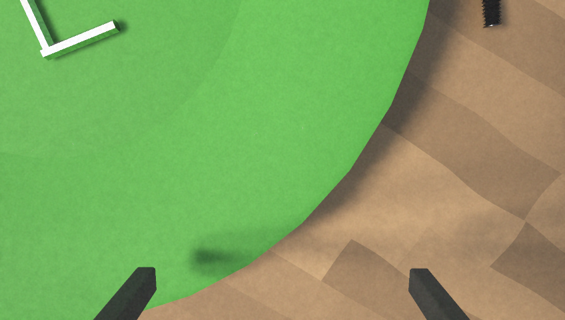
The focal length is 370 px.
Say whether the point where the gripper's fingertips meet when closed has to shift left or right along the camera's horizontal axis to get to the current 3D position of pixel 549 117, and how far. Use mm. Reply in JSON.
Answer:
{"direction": "right", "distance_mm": 97}

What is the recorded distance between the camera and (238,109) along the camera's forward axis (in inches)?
5.01

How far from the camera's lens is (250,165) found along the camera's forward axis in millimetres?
125

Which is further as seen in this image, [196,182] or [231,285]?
[231,285]

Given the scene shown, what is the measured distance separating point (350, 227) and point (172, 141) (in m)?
0.075

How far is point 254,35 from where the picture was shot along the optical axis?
4.90 inches

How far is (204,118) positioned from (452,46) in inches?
3.59

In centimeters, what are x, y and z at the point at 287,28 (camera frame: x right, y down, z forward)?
(0.2, -4.3, 12.1)

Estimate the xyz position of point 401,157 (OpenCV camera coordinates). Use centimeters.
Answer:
(4.5, -0.1, 13.7)

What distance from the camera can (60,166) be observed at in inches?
5.42

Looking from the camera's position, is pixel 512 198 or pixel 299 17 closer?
pixel 299 17

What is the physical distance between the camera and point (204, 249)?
0.126m

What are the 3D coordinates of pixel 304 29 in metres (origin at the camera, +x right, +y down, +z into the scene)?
(0.007, -0.042, 0.119)

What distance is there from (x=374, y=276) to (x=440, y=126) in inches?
2.52

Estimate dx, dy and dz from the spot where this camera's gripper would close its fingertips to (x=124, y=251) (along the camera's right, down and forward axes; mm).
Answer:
(-56, -4, 19)

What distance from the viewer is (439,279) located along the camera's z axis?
0.481 ft

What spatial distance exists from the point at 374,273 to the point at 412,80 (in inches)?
3.00

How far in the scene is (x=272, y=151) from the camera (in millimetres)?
122

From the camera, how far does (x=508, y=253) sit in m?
0.144

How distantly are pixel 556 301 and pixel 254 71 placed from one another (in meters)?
0.149

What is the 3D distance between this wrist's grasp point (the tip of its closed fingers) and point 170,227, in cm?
4.5

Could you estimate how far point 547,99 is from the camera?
0.432 ft

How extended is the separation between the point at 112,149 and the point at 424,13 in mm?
115
